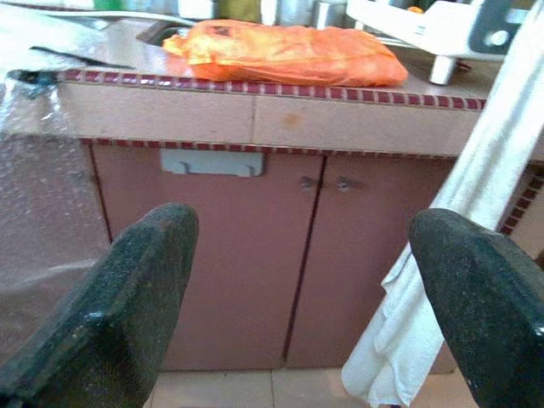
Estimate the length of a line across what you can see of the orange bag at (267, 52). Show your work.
True span: about 32.1 cm
Endpoints: (162, 47), (398, 60)
Apparent span = sqrt((398 - 162)^2 + (60 - 47)^2) = 236 px
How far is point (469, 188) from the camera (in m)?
0.45
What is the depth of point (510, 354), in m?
0.06
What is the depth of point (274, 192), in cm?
54.5
